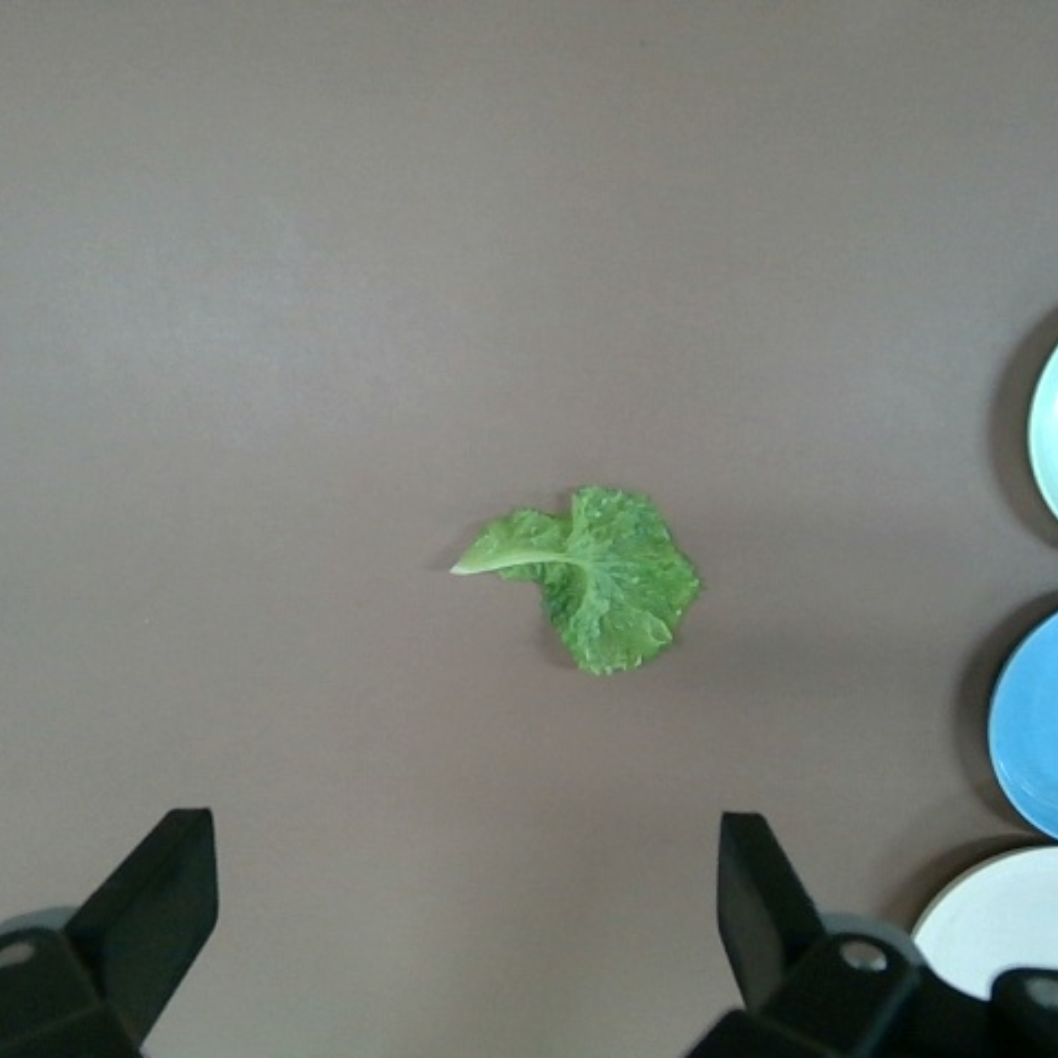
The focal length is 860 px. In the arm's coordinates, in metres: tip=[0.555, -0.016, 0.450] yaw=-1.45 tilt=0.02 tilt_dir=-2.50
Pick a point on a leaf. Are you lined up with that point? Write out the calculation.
Leaf: at (609, 567)
Going straight down, the gripper lands at: (501, 563)
Error right in the picture ≈ 0.076 m
Error up in the picture ≈ -0.005 m
Picture right, in the arm's axes = (cos(yaw), sin(yaw)) = (cos(-1.45), sin(-1.45)) = (0.121, -0.993)
Picture up, in the arm's axes = (-sin(yaw), cos(yaw)) = (0.993, 0.121)
Move = error right × picture right + error up × picture up = 0.076 × (0.121, -0.993) + (-0.005) × (0.993, 0.121) = (0.004, -0.076) m
Target = tip + move = (0.555, -0.016) + (0.004, -0.076) = (0.559, -0.092) m
Length of the move = √(0.004² + (-0.076)²) = 0.076 m
Lined up (within 0.02 m)? 0.076 ≥ 0.02, so no
